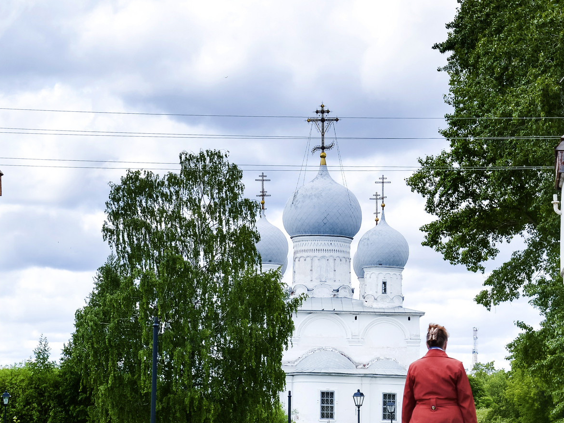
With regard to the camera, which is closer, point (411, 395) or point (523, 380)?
point (411, 395)

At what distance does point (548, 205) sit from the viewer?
2114 centimetres

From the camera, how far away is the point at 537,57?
2134 centimetres

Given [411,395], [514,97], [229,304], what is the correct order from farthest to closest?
[229,304] > [514,97] > [411,395]

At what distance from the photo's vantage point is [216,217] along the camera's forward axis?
37301 mm

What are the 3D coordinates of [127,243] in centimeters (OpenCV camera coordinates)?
(-575, 119, 3662)

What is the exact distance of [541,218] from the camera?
74.4ft

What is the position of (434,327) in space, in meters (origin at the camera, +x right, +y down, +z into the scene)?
(1.54, 1.18, 9.93)

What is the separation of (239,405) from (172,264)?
5.85 metres

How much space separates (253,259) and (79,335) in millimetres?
8529

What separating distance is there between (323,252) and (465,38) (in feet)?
140

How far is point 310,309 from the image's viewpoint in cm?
6719

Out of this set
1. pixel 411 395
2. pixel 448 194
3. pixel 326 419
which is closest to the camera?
pixel 411 395

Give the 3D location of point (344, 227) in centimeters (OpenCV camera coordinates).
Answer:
(427, 107, 6751)

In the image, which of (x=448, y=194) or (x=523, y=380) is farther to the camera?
(x=523, y=380)

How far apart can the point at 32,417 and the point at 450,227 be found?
26383mm

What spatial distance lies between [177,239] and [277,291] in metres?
4.25

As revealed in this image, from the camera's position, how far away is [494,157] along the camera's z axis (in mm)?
22818

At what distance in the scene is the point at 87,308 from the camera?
130 ft

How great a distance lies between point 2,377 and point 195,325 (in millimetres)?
14229

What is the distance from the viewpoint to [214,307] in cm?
3627

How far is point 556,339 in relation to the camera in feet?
75.8

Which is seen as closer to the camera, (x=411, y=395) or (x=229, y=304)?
(x=411, y=395)
